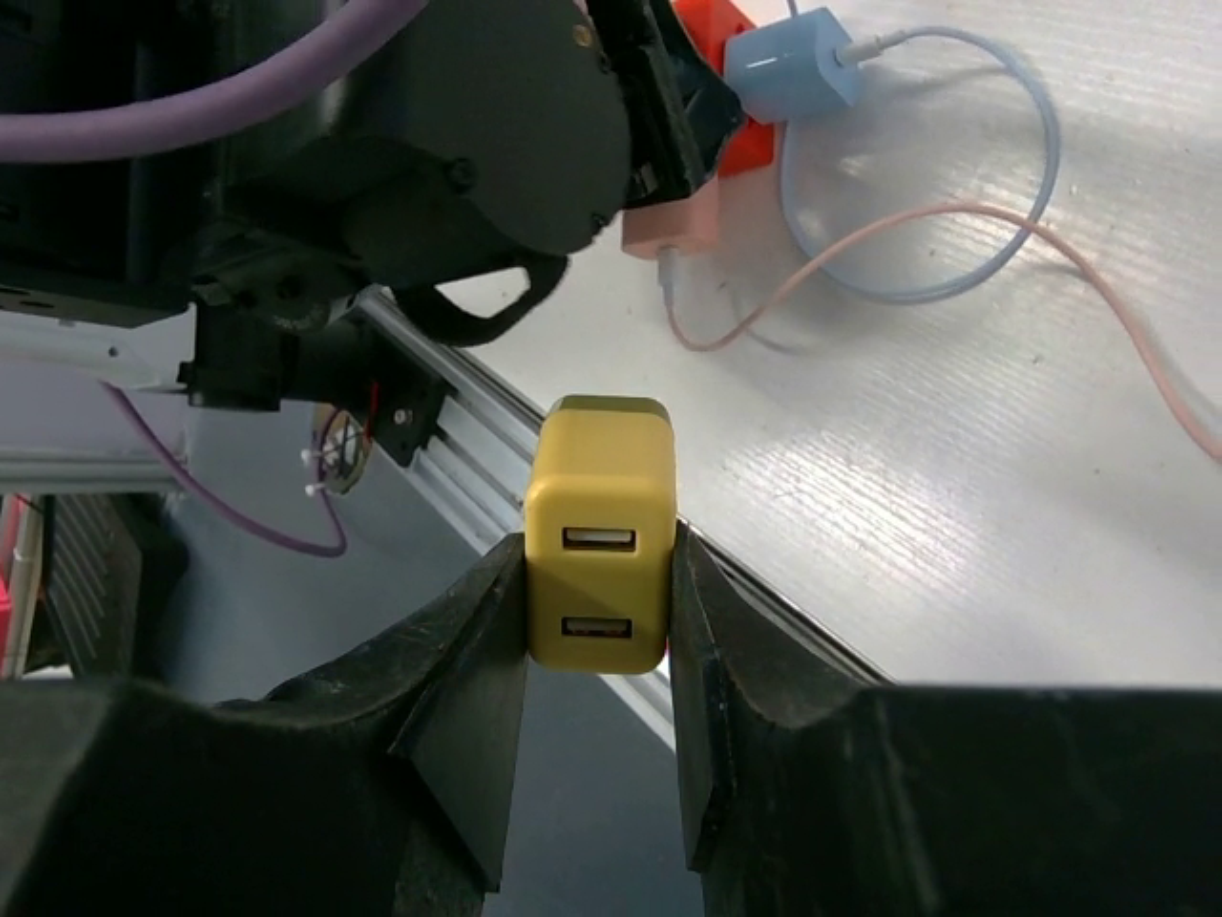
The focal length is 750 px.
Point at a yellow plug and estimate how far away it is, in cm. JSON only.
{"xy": [600, 495], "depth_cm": 13.0}
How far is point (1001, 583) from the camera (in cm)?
28.2
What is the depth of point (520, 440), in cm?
45.5
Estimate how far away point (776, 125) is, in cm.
34.7
